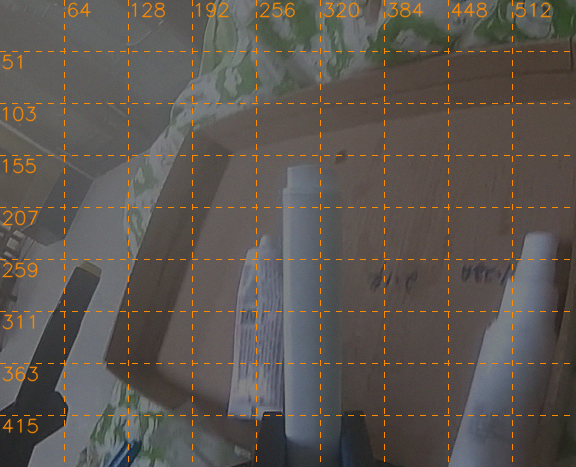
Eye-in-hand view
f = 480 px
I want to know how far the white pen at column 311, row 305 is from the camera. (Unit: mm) 104 mm.
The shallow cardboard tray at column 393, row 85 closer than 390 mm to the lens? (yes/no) Yes.
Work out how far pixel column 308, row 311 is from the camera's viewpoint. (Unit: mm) 104 mm.
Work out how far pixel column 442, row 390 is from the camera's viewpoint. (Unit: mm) 191 mm.
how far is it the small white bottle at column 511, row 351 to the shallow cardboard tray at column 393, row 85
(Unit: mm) 168 mm.
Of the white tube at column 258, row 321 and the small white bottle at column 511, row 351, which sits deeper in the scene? The white tube.
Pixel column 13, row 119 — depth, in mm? 2363 mm.
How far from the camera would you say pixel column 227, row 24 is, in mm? 356 mm.
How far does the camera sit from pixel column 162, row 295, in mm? 366 mm.
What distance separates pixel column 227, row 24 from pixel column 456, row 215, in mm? 242 mm.
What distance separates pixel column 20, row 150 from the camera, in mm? 2528 mm.
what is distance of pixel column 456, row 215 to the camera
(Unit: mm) 225 mm.
